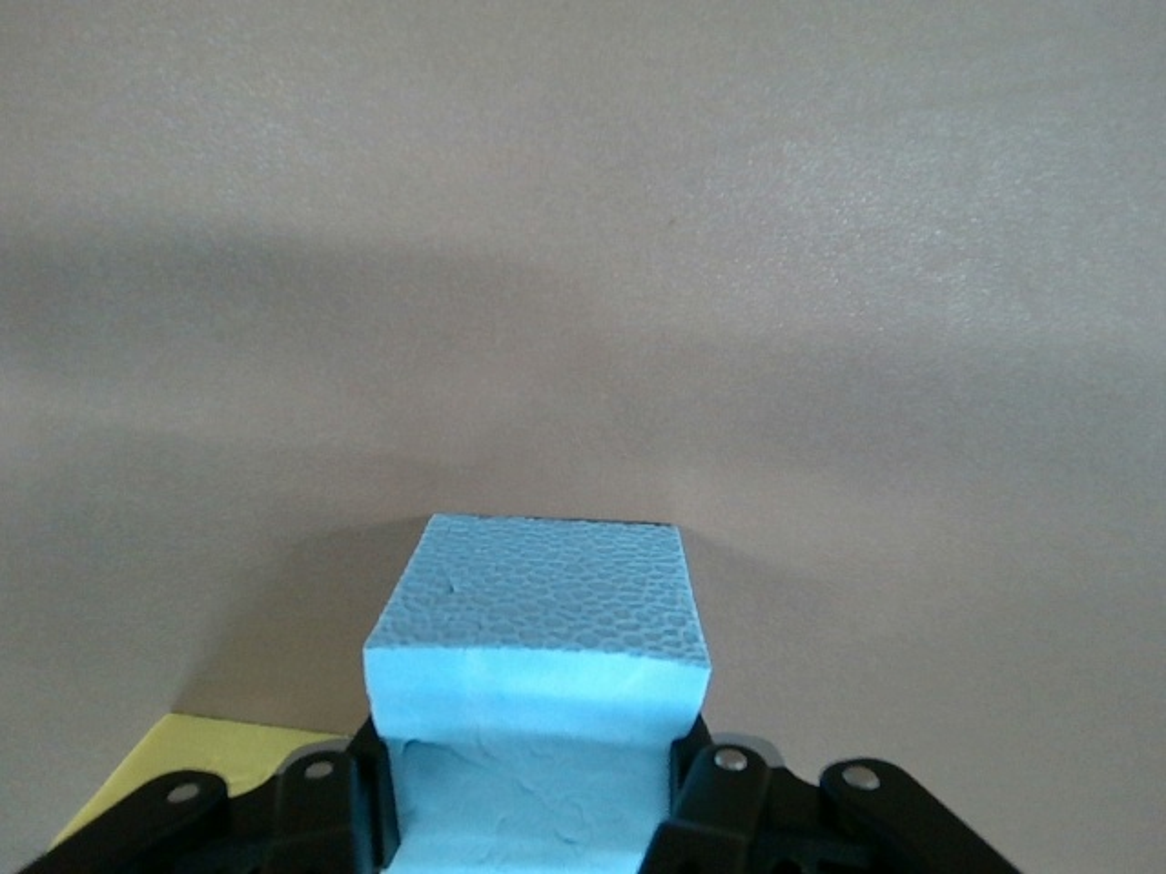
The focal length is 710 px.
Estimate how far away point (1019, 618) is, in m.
0.183
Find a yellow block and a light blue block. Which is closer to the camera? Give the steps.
Yellow block: at (245, 754), depth ≈ 17.6 cm
Light blue block: at (536, 656), depth ≈ 11.6 cm
Depths: 11.6 < 17.6
Closer: light blue block
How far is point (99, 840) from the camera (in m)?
0.096
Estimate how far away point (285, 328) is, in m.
0.159
